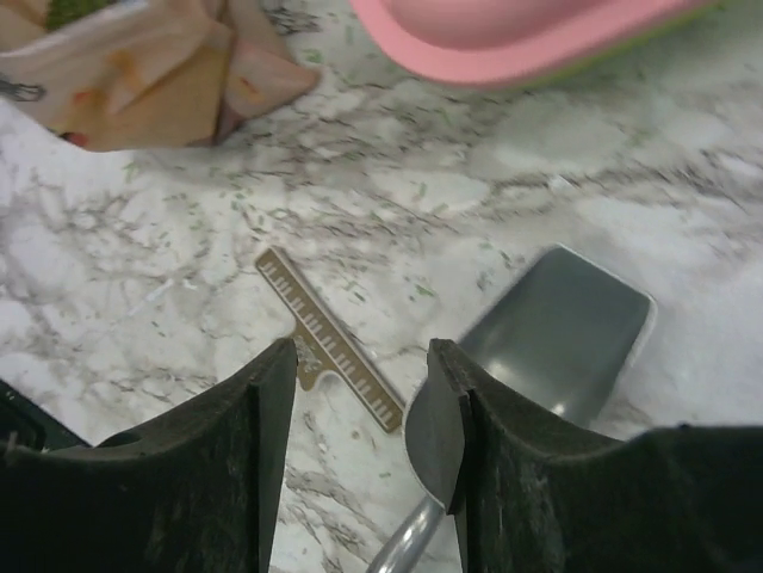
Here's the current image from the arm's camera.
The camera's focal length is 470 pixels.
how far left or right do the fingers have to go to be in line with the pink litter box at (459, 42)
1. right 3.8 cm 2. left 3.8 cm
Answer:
1.
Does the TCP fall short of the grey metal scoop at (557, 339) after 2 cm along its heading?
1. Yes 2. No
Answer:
1.
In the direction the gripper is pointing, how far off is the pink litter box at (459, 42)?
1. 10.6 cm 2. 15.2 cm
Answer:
1.
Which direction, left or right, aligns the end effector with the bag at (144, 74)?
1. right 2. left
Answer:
2.
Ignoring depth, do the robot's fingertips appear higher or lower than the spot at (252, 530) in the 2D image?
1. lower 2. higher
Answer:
2.
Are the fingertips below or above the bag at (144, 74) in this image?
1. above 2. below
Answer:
2.
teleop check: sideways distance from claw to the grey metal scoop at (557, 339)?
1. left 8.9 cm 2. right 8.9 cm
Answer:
2.
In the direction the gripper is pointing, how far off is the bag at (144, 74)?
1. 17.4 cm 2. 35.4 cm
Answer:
1.
